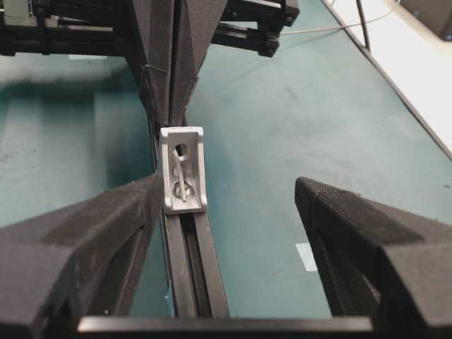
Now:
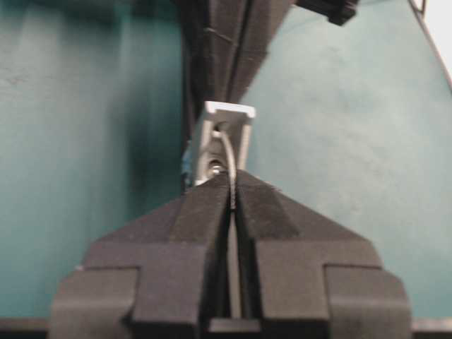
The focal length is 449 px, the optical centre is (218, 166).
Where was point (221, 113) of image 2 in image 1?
[173, 136]
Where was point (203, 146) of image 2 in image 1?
[165, 168]
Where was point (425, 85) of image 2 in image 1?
[378, 103]
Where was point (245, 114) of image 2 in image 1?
[196, 133]
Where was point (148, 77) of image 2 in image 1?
[122, 136]
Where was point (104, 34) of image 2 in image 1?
[80, 110]
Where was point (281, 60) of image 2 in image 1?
[241, 105]
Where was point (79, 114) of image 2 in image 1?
[63, 176]
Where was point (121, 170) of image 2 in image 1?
hidden
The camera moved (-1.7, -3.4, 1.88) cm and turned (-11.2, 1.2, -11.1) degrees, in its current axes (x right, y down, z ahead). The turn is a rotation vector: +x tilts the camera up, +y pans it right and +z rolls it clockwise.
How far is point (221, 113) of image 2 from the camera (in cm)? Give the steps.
Match in image 1: (173, 136)
Lens distortion: small
Without the rotation = (173, 136) rotated by (11.2, -1.2, 11.1) degrees = (177, 36)
Disparity in y = 36 - 113 = -77 px
Pixels from centre = 36 - 166 = -130 px
Depth = (focal length · move down - pixels from centre · move ahead) / disparity = (449 · (-3.4) - (-130) · 1.88) / (-77) = (-1526.6 - (-244.4)) / (-77) = -1282.2 / (-77) = 16.7 cm
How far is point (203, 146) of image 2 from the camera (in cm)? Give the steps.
Match in image 1: (165, 168)
Lens distortion: small
Without the rotation = (165, 168) rotated by (11.2, -1.2, 11.1) degrees = (164, 68)
Disparity in y = 68 - 146 = -78 px
Pixels from centre = 68 - 166 = -98 px
Depth = (focal length · move down - pixels from centre · move ahead) / disparity = (449 · (-3.4) - (-98) · 1.88) / (-78) = (-1526.6 - (-184.24)) / (-78) = -1342.36 / (-78) = 17.2 cm
